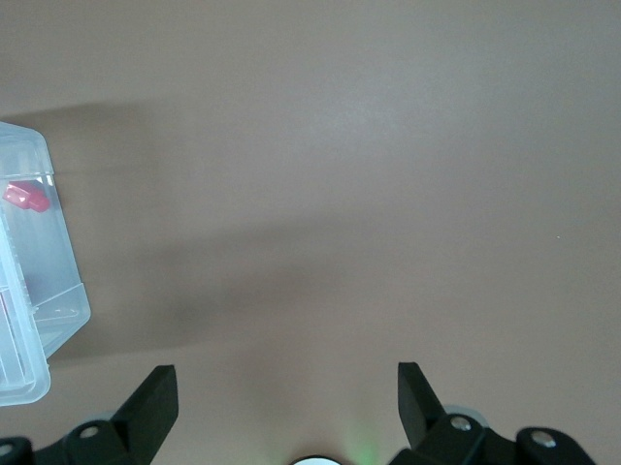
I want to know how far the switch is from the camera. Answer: The camera can't see the switch from here.
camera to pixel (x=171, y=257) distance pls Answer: 63.4 cm
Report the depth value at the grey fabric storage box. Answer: I don't see the grey fabric storage box anywhere in the frame.
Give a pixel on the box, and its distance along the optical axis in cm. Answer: (x=30, y=320), 46.7 cm
